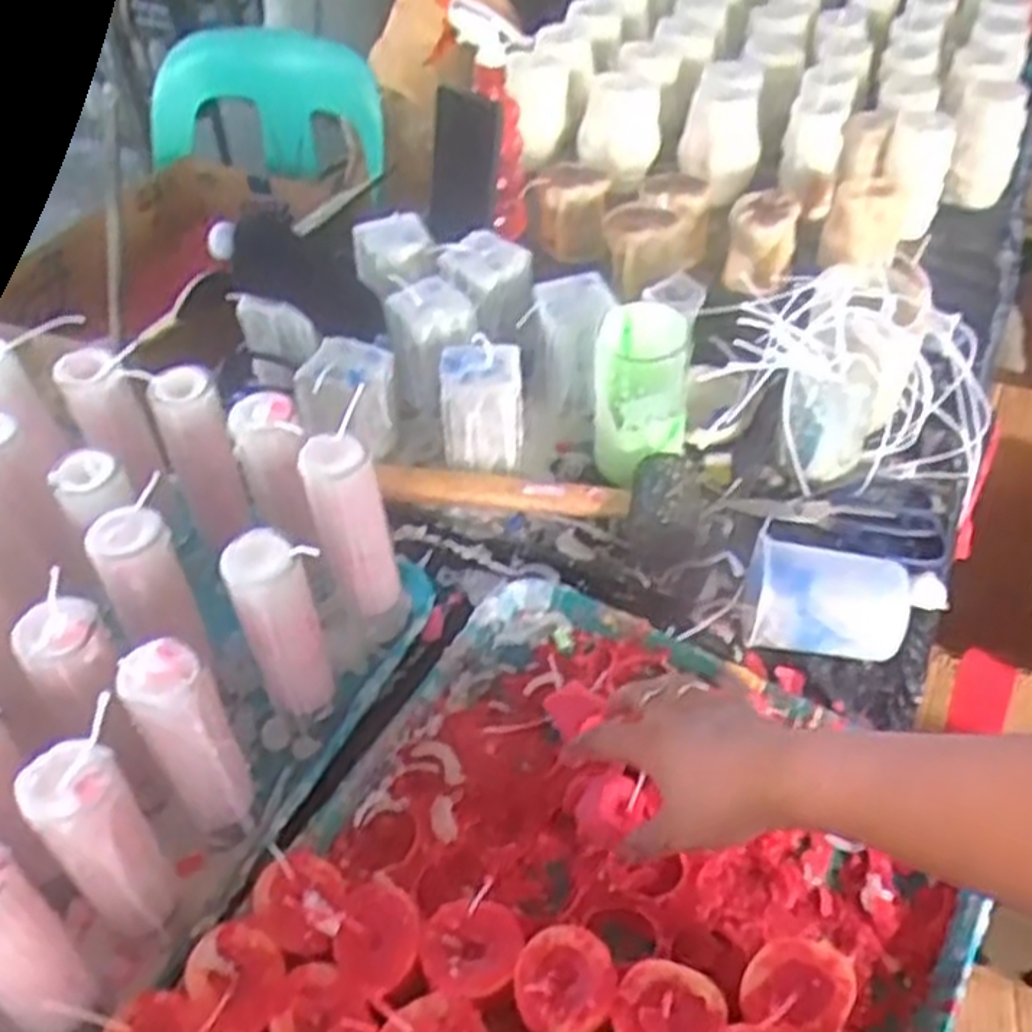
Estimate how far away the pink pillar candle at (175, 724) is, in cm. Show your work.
Endpoints: (142, 645), (247, 828)
Actual span ~ 11.3 cm
Apparent span = sqrt((247 - 142)**2 + (828 - 645)**2) = 211 px
Focal length ~ 1030 px
Depth = focal length * actual span / apparent span = 1030 * 11.3 / 211 = 55.2 cm
